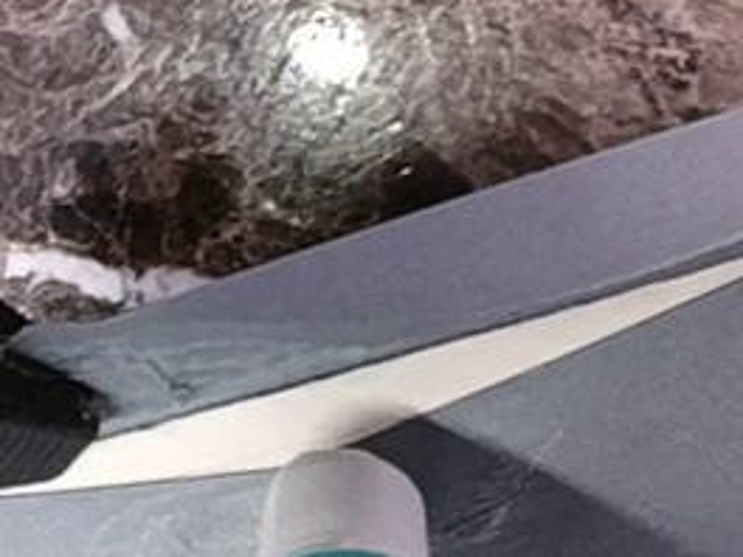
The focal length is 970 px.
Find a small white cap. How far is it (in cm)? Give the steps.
Location: (333, 499)
Endpoints: (263, 511), (424, 513)
Size in pixels = sqrt((424 - 263)^2 + (513 - 511)^2) = 161 px
Physical size ≈ 2.0 cm
Distance from the camera = focal length * physical size / size in pixels = 970 * 2.0 / 161 = 12.0 cm
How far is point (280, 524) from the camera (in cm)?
11.5
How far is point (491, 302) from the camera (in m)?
0.123
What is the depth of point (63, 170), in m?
0.149
